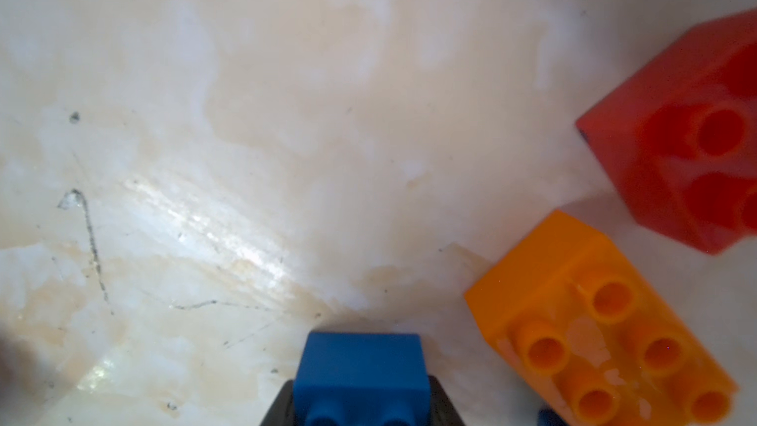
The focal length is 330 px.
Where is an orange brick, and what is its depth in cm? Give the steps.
Pixel: (570, 313)
Edge pixels: (544, 399), (658, 296)
Apparent size = √((658 - 544)² + (399 - 296)²) = 154 px
Physical size ≈ 3.1 cm
Depth = focal length · physical size / apparent size = 330 · 3.1 / 154 = 6.6 cm
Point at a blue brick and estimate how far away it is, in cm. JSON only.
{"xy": [362, 386], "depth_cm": 7.7}
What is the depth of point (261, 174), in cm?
8.6
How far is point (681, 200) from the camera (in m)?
0.065
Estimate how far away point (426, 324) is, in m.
0.094
